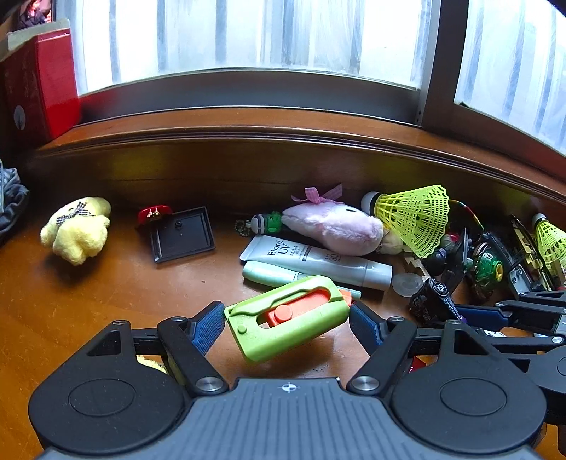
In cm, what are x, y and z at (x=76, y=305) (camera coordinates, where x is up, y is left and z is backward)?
(-5.8, 19.4, -17.9)

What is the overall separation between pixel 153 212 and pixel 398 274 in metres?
0.231

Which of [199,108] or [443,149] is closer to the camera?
[443,149]

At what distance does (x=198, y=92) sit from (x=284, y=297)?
321 millimetres

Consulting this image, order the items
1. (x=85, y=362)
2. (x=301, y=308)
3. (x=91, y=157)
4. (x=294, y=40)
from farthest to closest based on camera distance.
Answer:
(x=294, y=40)
(x=91, y=157)
(x=301, y=308)
(x=85, y=362)

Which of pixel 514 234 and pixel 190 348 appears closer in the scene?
pixel 190 348

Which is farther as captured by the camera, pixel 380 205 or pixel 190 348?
pixel 380 205

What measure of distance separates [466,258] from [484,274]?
0.033 metres

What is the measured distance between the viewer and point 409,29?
303 mm

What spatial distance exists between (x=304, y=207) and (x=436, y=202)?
0.122 m

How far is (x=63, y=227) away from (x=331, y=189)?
273 millimetres

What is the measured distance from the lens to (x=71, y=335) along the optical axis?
15.6 cm

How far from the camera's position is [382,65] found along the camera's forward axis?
361 mm

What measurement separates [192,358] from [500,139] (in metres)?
0.450

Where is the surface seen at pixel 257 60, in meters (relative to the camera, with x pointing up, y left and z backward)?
(0.313, 0.053, -0.376)

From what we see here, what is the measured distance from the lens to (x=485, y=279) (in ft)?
0.635

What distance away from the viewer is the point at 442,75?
0.799 ft

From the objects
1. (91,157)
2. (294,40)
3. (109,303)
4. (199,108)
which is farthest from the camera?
(294,40)

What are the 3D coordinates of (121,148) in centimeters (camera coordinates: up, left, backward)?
(10.4, 18.5, -23.7)

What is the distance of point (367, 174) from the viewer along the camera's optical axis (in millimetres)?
244

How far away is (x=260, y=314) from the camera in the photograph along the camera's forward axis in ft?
0.471

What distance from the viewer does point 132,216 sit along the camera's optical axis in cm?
27.6

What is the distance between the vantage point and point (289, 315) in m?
0.142
